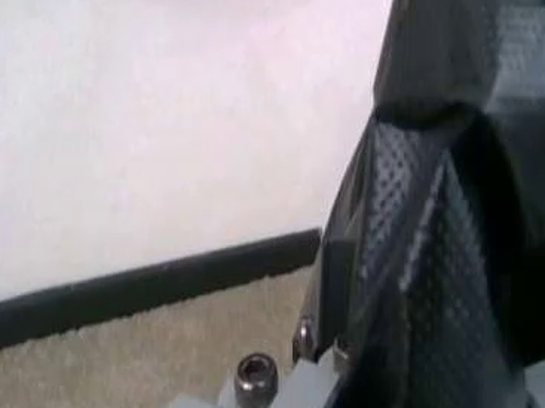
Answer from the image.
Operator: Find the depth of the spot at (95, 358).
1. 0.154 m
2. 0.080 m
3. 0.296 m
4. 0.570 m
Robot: 4
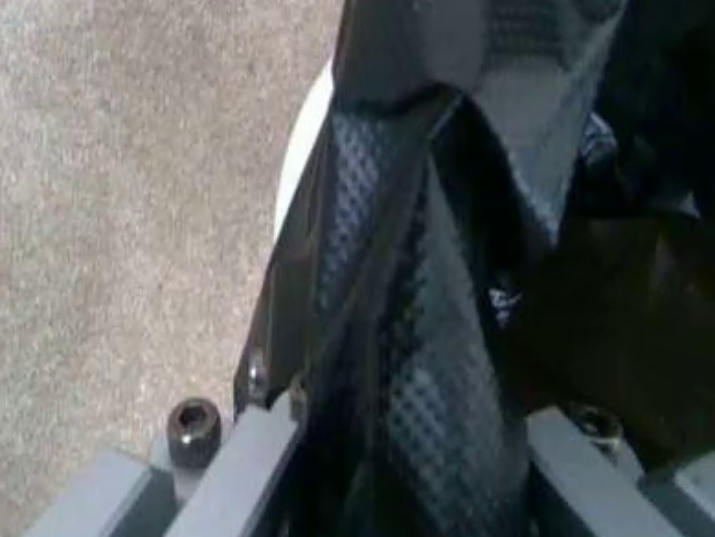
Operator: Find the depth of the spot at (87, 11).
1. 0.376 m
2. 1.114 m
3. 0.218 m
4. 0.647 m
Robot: 1
